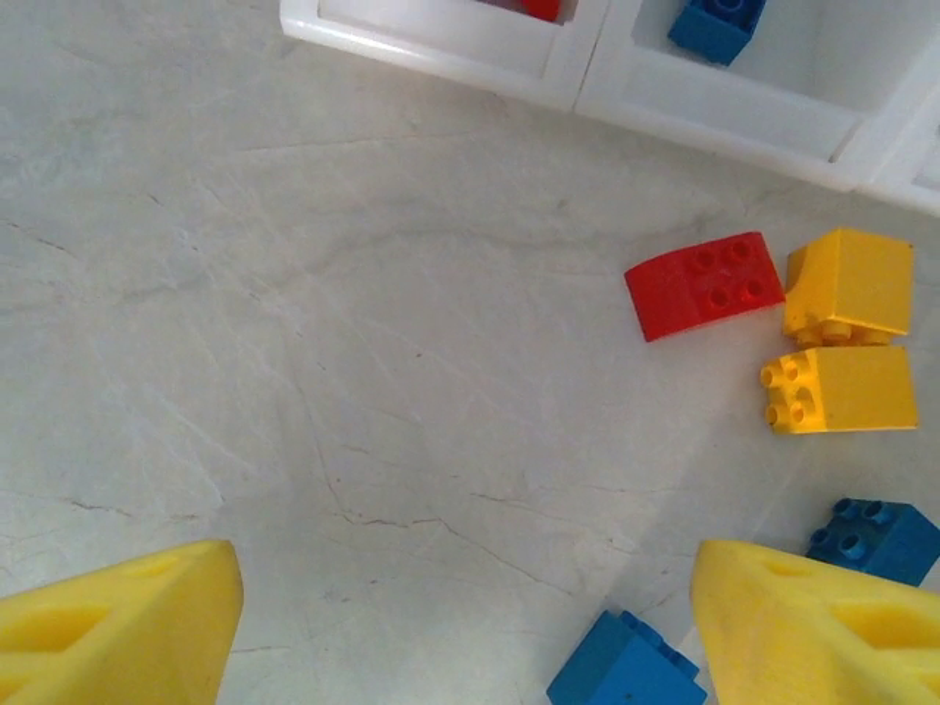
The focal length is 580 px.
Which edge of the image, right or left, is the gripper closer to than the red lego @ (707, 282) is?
left
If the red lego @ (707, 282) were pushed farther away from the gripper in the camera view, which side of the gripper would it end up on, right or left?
right
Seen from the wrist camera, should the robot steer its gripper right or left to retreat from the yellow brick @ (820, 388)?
left
